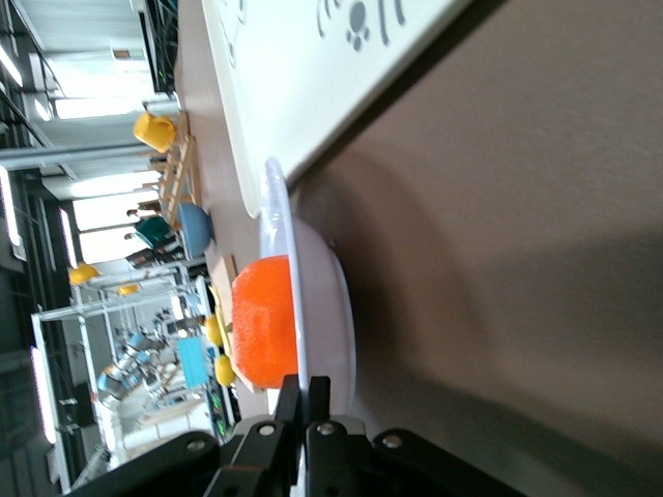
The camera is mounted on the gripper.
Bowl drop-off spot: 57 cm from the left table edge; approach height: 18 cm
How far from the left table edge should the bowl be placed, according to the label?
57 cm
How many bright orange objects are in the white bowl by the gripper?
There is one bright orange object in the bowl.
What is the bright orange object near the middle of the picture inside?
A white bowl
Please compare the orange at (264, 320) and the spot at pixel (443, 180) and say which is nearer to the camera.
The spot at pixel (443, 180).
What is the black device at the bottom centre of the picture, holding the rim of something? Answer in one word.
Gripper
